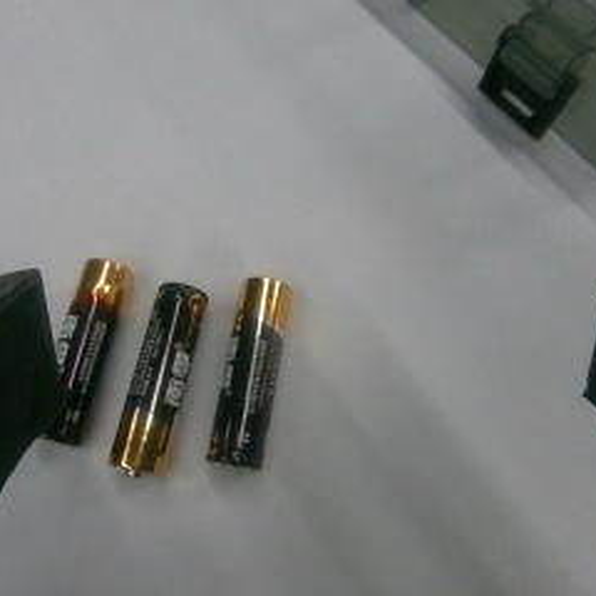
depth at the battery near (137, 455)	12.8 centimetres
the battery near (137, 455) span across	1.3 centimetres
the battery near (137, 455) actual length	5.0 centimetres
